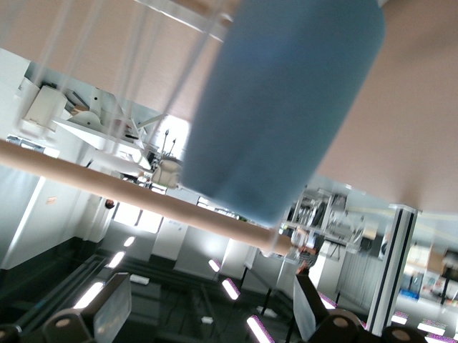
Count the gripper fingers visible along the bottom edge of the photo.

Two gripper fingers.

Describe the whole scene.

A smooth blue, cup-like object and a long beige bar are close to the camera, with a plain tan surface across the top. Behind them is a cluttered indoor room with white walls, equipment and a dark ceiling with bright strip lights, which appears at the bottom because the view is turned over. Two dark gripper fingers show at the bottom edge.

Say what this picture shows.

It is an upside-down-looking view of a large indoor room, with a blue cup-like object and a beige bar close to the camera and two gripper fingers at the bottom edge.

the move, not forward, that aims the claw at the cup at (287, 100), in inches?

Shift it 1.3 inches to the right and 3.8 inches up.

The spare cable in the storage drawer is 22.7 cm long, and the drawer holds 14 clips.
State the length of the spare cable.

The spare cable is 22.7 cm long.

